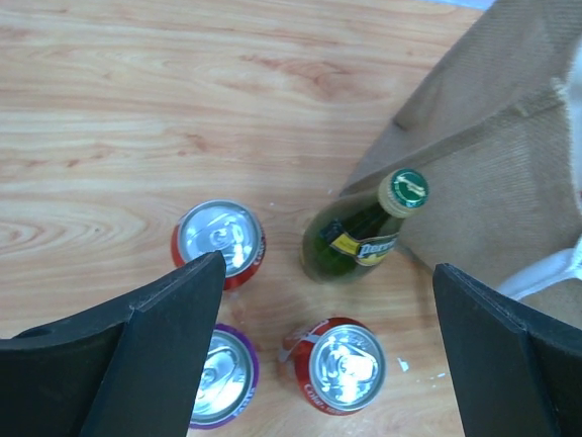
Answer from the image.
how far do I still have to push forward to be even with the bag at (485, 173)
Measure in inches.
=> 4.1 in.
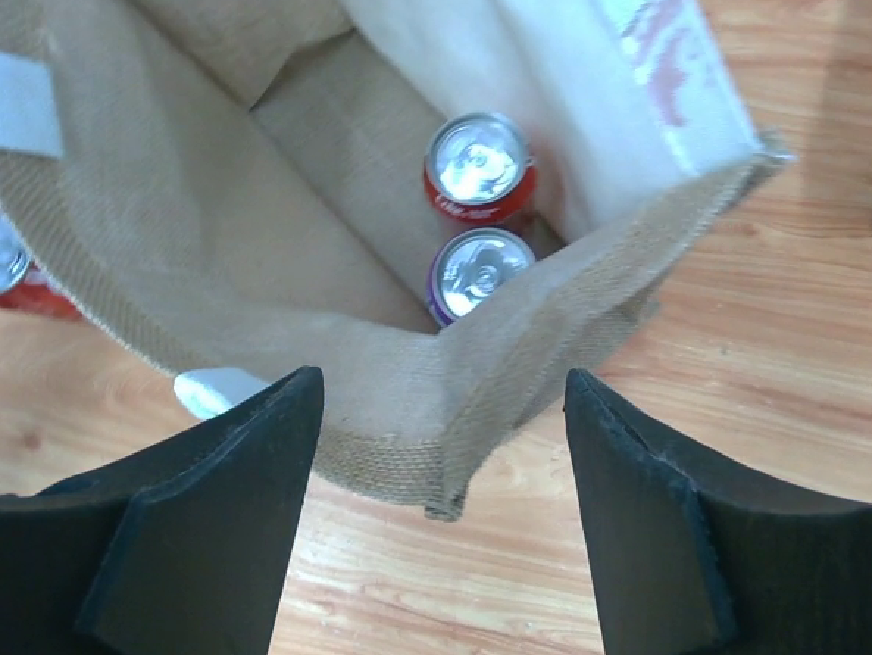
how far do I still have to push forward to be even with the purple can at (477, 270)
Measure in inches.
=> 5.0 in.
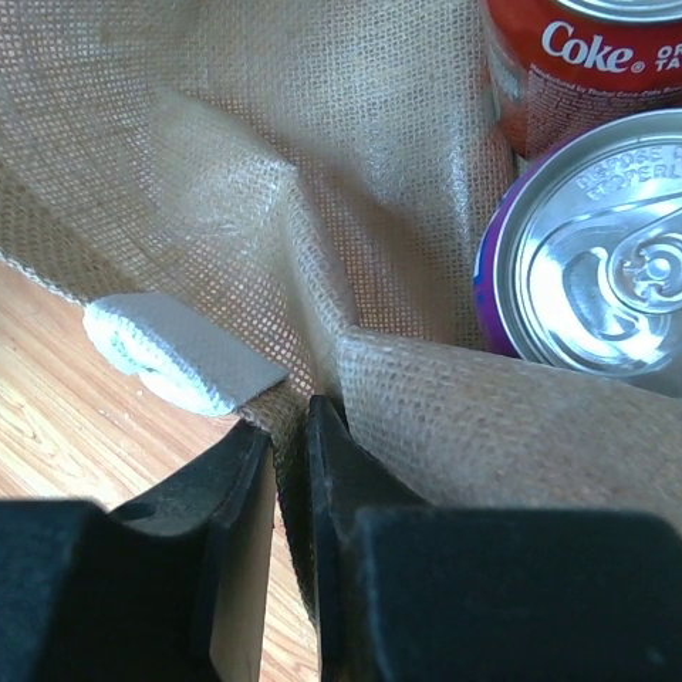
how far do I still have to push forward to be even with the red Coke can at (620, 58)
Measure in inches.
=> 0.9 in.
